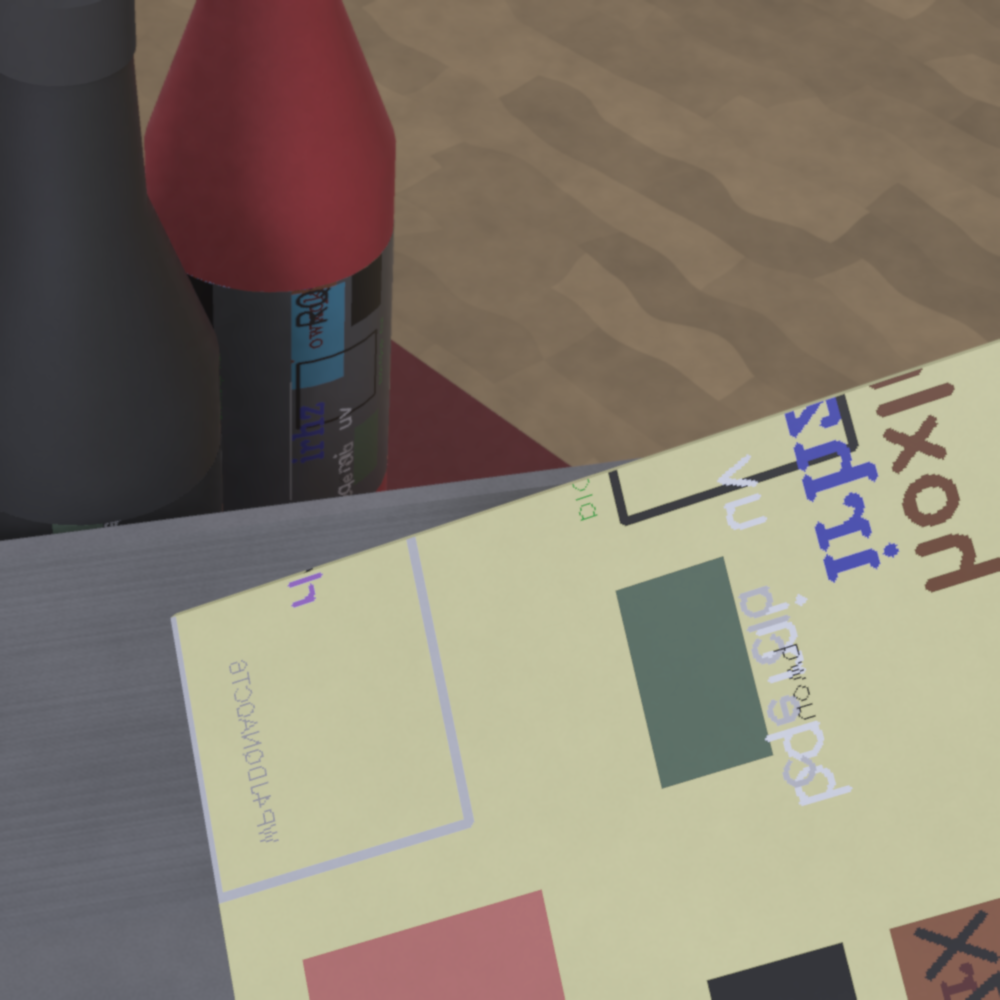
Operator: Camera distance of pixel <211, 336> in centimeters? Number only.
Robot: 60.6
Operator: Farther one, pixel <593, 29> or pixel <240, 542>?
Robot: pixel <593, 29>
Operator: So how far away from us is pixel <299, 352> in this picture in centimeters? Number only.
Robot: 67.8
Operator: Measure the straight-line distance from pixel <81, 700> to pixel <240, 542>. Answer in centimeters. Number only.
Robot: 5.3
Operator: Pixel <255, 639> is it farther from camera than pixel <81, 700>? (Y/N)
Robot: N
